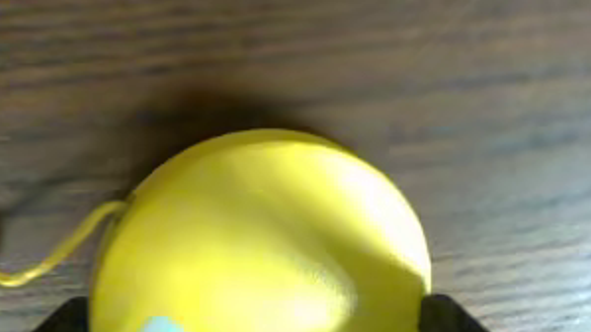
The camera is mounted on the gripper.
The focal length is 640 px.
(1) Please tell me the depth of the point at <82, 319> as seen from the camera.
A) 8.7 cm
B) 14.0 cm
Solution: A) 8.7 cm
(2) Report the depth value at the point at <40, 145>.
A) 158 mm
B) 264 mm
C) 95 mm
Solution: C) 95 mm
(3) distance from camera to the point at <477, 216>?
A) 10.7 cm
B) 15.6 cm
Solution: A) 10.7 cm
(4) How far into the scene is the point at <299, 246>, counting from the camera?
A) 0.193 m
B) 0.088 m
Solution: B) 0.088 m
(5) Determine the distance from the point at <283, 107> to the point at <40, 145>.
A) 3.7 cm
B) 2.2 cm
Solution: A) 3.7 cm
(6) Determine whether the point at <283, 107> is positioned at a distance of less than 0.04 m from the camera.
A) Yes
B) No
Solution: B) No
